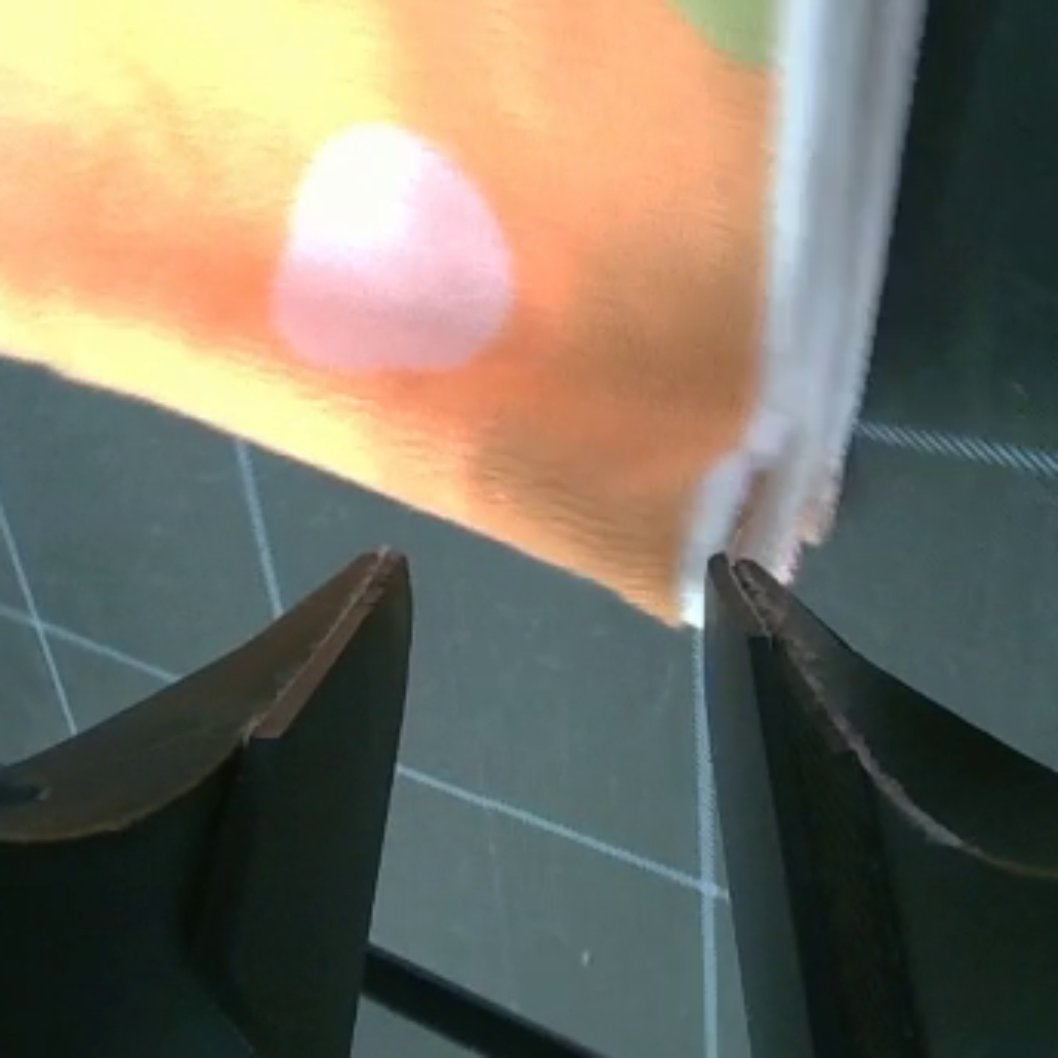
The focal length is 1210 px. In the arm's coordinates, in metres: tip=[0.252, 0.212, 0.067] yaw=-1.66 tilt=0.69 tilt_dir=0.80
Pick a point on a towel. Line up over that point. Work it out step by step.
Towel: at (395, 90)
Spot straight below the gripper: (665, 490)
Error right in the image ≈ -0.048 m
Error up in the image ≈ 0.051 m
Image right, in the arm's axes = (cos(yaw), sin(yaw)) = (cos(-1.66), sin(-1.66)) = (-0.089, -0.996)
Image up, in the arm's axes = (-sin(yaw), cos(yaw)) = (0.996, -0.089)
Move = error right × image right + error up × image up = -0.048 × (-0.089, -0.996) + 0.051 × (0.996, -0.089) = (0.055, 0.043) m
Target = tip + move = (0.252, 0.212) + (0.055, 0.043) = (0.307, 0.255) m
Distance to move = √(0.055² + 0.043²) = 0.070 m
Lined up already (within 0.02 m)? 0.070 ≥ 0.02, so no
